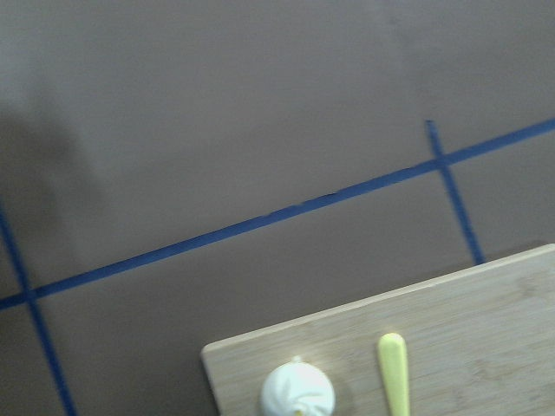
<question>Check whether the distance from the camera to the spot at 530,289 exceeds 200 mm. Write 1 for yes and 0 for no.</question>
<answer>1</answer>
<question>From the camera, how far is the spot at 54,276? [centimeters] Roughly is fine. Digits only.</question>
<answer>35</answer>
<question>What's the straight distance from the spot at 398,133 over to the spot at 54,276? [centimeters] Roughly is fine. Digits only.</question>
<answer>33</answer>
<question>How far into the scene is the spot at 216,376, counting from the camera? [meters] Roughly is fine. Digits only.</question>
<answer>0.33</answer>
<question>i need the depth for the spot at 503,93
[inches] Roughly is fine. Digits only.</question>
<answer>14</answer>
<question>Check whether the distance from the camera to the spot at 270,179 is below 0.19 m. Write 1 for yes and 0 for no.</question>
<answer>0</answer>
